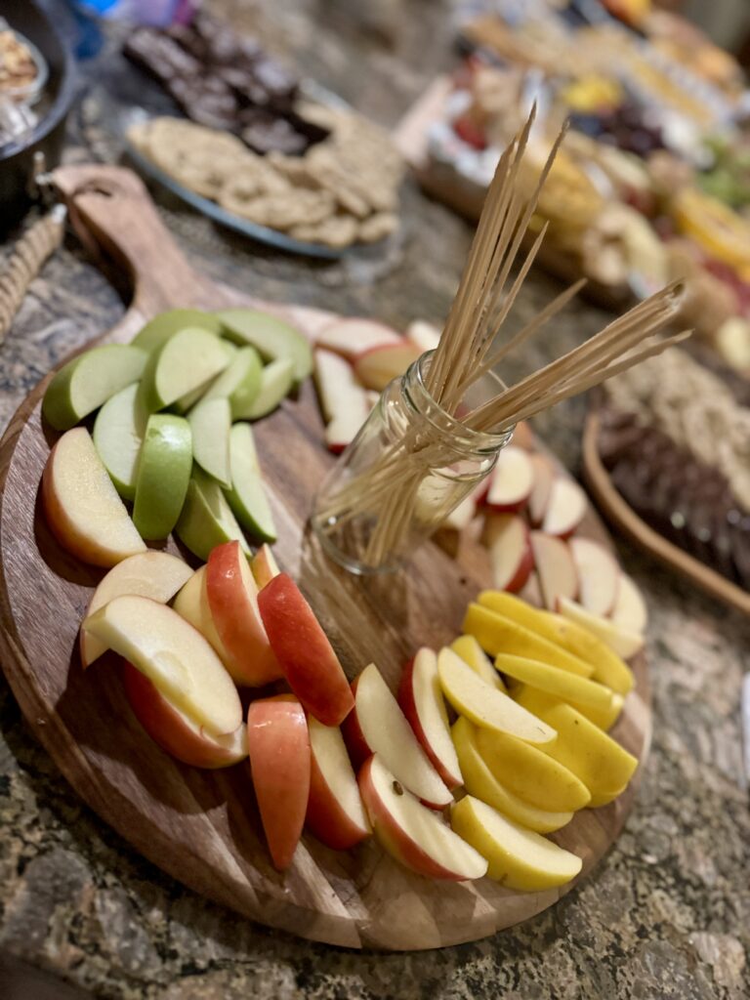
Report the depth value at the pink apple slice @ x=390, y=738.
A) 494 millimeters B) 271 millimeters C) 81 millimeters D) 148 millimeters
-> A
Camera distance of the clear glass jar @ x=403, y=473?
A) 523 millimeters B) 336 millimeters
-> A
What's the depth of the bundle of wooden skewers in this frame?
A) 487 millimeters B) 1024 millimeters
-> A
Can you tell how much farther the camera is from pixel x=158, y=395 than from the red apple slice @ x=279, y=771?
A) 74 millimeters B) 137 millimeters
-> A
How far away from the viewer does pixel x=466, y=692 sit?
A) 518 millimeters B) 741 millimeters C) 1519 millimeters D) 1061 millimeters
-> A
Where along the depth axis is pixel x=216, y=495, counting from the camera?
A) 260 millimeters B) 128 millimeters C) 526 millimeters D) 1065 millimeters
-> C
